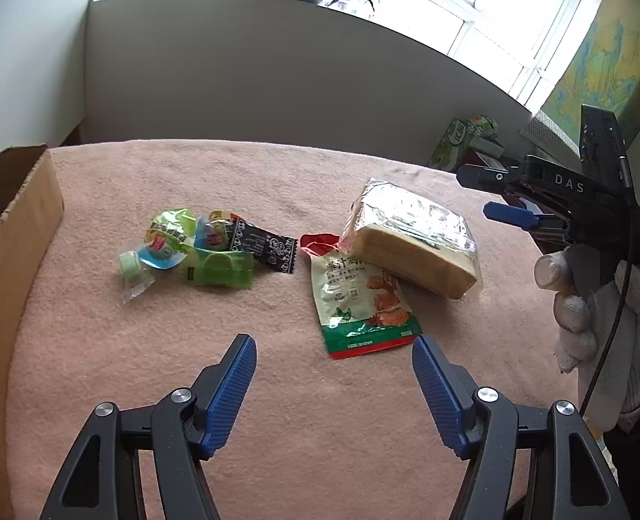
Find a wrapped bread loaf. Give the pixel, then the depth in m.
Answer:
[413,243], 0.195 m

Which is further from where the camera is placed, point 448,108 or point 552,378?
point 448,108

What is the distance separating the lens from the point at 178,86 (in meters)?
0.533

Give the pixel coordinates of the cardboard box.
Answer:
(10, 252)

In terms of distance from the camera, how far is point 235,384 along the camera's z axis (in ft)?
0.294

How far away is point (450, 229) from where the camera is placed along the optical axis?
8.62 inches

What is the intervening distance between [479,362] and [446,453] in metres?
0.081

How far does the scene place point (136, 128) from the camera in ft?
1.877

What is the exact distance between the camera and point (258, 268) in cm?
19.5

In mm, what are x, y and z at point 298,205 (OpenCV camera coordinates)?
(-19, -48, 248)

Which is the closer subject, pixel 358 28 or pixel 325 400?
pixel 325 400

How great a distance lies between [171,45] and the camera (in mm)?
444

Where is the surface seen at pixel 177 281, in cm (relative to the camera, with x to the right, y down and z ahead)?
(-9.3, 1.4, 16.9)

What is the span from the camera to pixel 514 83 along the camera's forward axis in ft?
4.708

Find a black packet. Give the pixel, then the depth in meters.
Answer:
[265, 246], 0.193 meters

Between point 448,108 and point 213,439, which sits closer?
point 213,439

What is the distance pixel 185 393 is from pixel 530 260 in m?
0.421

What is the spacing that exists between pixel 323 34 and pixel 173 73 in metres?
0.366

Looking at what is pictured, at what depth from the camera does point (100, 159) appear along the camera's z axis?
216mm

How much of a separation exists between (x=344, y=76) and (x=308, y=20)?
0.188m
